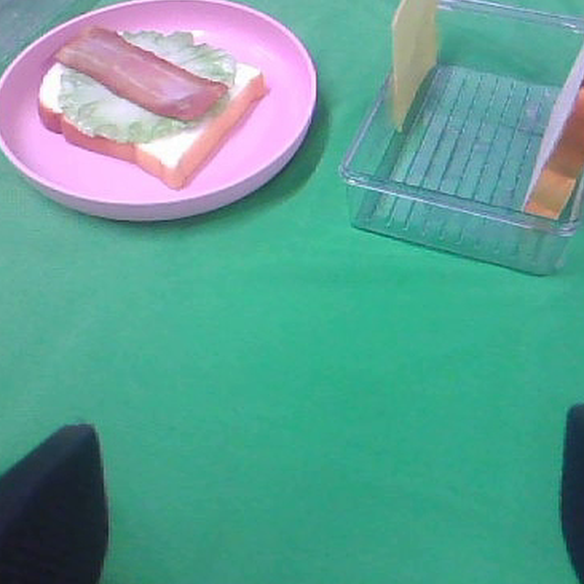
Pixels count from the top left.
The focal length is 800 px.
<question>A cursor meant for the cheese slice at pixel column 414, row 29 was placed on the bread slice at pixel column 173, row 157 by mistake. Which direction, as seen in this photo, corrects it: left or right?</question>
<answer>right</answer>
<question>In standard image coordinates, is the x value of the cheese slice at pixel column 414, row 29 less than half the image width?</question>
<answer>no</answer>
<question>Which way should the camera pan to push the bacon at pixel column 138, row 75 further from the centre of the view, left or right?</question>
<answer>right</answer>
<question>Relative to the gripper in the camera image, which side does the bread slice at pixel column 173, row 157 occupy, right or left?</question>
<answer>left</answer>
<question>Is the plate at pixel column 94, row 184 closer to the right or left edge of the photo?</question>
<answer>left</answer>
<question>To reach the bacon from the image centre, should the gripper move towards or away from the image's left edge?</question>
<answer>towards</answer>
